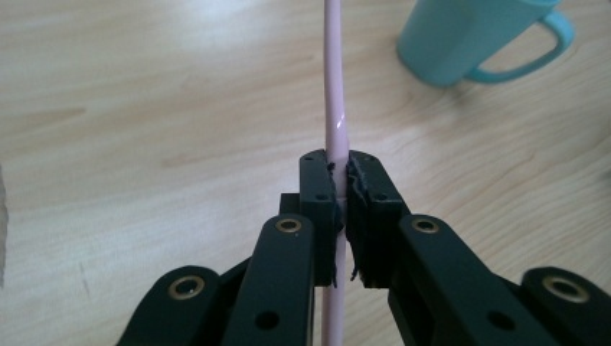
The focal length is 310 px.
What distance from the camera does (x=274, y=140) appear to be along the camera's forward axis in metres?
0.23

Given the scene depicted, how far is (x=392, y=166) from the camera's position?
247 mm

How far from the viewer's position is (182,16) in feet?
0.82

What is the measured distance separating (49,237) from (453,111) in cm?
31.4

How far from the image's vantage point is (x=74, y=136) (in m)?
0.19

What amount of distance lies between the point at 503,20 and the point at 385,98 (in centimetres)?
9.7

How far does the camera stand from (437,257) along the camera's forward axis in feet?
0.21

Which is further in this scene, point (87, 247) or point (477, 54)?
point (477, 54)

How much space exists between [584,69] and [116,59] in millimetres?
495

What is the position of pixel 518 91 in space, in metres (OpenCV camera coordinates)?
(0.222, -0.085, 0.324)

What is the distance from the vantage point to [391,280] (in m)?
0.08

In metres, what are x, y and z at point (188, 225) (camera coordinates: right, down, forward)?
(-0.072, 0.032, 0.192)

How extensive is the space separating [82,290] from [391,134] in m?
0.23

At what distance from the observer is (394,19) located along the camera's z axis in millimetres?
317

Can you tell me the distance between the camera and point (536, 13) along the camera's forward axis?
0.21 meters

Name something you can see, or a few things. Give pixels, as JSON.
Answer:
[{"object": "pink handle", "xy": [335, 108]}]

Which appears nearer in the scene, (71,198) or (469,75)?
(71,198)
